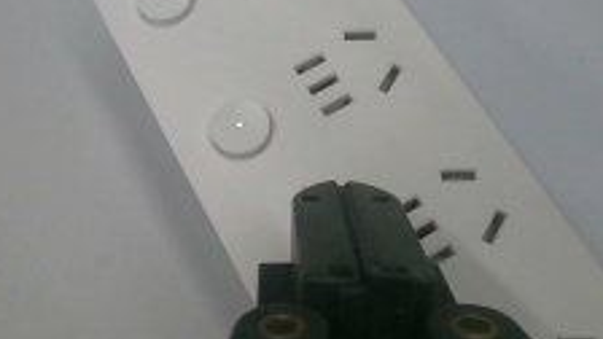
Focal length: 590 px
Q1. Along the viewing direction, how far away is the power strip? No need to be exact.
A1. 0.14 metres

Q2. How far do you reckon the round button seen at x=240, y=125 is from the power strip seen at x=353, y=84? No need to be exact.
A2. 0.03 metres

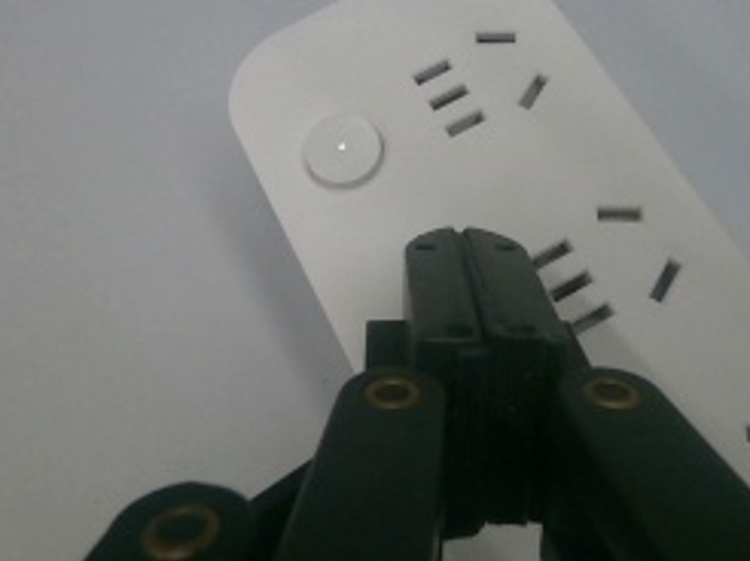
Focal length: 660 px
Q3. Along the viewing direction, how far away is the round button? No need to be exact.
A3. 0.12 metres

Q4. How far do you reckon the power strip seen at x=535, y=166 is from the round button seen at x=342, y=150? No need to be exact.
A4. 0.03 metres

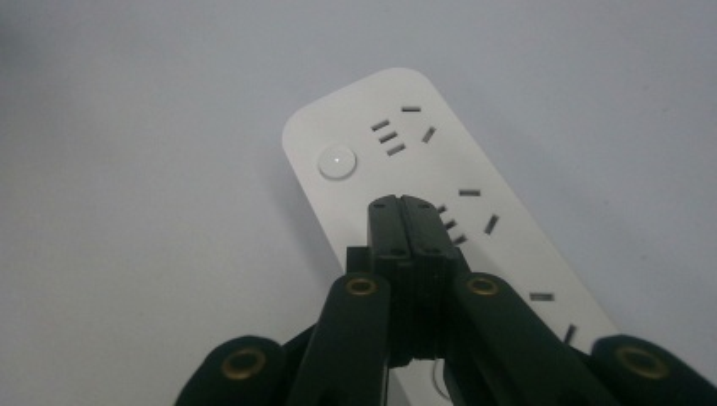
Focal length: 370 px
Q5. Along the viewing direction, how far away is the round button? No need to be exact.
A5. 0.14 metres

Q6. How far do you reckon the round button seen at x=337, y=161 is from the power strip seen at x=508, y=246? No need to be exact.
A6. 0.07 metres

